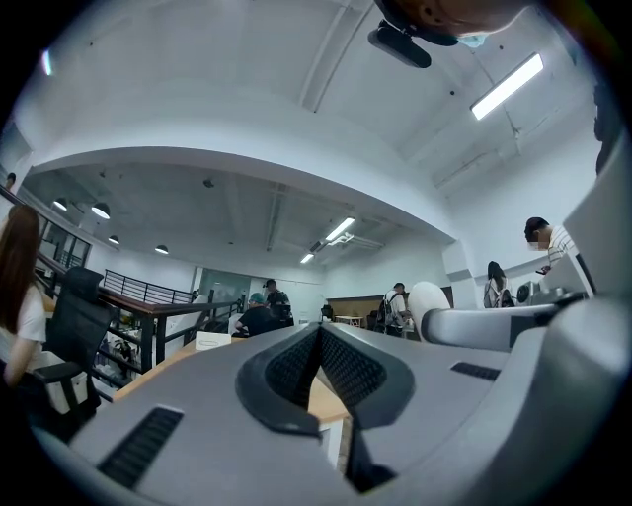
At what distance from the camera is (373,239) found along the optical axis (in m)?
4.358

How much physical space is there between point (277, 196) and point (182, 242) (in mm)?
5245

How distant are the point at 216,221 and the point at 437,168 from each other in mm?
6251

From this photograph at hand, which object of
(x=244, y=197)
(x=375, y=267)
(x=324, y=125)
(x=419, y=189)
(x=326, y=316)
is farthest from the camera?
(x=326, y=316)

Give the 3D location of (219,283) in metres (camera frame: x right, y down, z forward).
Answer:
(-4.353, 1.401, 5.908)

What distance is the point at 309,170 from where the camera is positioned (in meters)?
1.137

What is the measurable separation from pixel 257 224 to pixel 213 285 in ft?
12.037

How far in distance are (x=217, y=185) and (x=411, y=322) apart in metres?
5.108

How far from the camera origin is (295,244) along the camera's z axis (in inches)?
232.15

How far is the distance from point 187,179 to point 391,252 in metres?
5.524

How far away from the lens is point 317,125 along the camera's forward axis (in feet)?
4.708

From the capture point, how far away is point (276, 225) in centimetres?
443.9

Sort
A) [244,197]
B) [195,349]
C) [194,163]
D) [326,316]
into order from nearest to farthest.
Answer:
[195,349] < [194,163] < [244,197] < [326,316]

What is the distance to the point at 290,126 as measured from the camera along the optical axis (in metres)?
1.270

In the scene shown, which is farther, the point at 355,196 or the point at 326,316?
the point at 326,316

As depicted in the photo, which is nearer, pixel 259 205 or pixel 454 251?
pixel 454 251

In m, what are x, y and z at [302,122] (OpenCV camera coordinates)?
(-0.162, -1.467, 1.363)

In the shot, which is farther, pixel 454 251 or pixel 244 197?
pixel 244 197

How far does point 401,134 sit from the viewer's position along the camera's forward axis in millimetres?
1782

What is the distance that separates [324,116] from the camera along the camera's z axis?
5.143 ft

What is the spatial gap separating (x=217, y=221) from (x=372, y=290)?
5.564 meters

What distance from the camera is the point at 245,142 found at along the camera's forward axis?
100.1 cm

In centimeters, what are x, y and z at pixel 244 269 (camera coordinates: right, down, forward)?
(-313.7, 75.4, 603.8)
